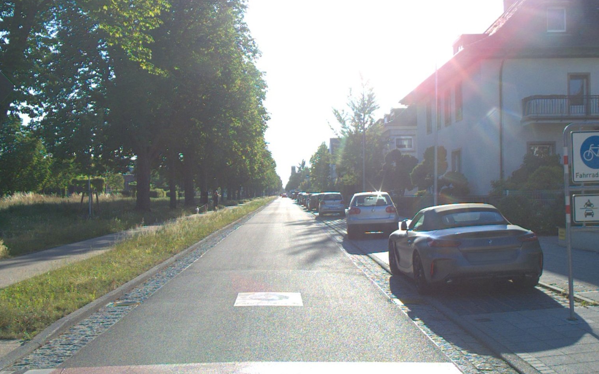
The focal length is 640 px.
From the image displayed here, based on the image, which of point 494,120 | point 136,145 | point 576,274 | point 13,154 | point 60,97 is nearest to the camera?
point 576,274

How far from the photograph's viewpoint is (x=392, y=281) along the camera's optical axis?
453 inches

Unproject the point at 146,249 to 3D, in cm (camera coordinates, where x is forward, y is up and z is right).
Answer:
(1616, -151, -390)

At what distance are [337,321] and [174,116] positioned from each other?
114ft

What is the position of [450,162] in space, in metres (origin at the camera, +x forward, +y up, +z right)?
(37.07, 1.38, 8.76)

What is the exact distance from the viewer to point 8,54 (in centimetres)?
1843

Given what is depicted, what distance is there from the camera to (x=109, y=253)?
603 inches

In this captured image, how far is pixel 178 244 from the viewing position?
17.7m

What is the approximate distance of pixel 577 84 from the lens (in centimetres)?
3265

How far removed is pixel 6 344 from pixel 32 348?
34cm

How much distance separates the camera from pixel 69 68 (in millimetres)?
34003

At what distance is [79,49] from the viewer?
34521 millimetres

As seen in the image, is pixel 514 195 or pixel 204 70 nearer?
pixel 514 195

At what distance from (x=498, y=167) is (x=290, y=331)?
2590 centimetres

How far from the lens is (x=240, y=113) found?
35.7 m

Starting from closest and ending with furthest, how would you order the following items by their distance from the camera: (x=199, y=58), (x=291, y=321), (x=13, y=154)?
(x=291, y=321) → (x=199, y=58) → (x=13, y=154)

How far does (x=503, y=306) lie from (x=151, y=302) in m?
4.97

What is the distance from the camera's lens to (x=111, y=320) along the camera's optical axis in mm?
8149

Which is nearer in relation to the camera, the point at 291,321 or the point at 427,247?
the point at 291,321

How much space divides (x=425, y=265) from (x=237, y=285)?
128 inches

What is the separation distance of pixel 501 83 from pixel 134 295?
82.5ft

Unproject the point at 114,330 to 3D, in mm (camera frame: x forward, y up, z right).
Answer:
(7505, -1620, -2195)

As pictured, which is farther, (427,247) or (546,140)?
(546,140)
